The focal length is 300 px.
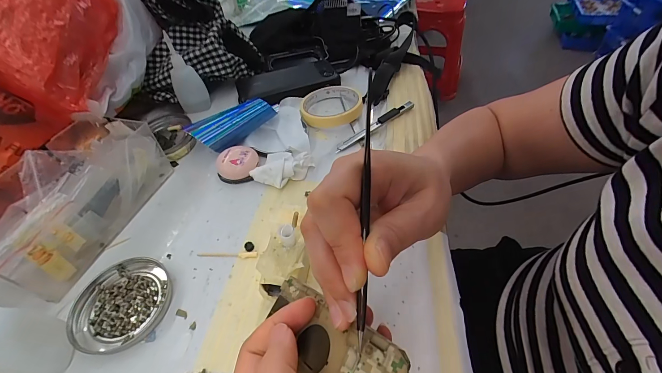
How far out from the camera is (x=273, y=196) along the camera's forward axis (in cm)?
33.3

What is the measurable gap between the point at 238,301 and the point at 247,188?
132mm

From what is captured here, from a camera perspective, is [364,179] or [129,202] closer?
[364,179]

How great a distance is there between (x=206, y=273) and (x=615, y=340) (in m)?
0.31

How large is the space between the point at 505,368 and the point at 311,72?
452 mm

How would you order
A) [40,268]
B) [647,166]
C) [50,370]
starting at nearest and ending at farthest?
[647,166] < [50,370] < [40,268]

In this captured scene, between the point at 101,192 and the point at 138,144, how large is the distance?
60 mm

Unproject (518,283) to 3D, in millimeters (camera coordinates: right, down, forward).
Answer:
(212, 110, 337)

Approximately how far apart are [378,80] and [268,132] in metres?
0.18

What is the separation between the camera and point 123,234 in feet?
1.02

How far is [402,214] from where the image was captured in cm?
15.5

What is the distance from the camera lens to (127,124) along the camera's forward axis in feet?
1.08

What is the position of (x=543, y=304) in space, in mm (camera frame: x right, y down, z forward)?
(208, 115, 292)

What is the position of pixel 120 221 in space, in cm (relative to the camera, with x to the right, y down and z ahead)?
(-22.5, 3.7, 31.9)

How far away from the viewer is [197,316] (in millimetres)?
250

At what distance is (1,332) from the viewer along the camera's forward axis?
0.20m

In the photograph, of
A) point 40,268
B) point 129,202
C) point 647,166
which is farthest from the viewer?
point 129,202

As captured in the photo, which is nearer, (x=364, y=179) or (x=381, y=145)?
(x=364, y=179)

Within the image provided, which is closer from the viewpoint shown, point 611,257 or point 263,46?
point 611,257

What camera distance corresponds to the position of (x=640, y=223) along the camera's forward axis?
7.29 inches

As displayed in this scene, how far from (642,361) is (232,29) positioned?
0.59 metres

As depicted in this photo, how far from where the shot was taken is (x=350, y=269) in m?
0.13

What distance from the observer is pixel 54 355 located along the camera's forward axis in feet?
0.72
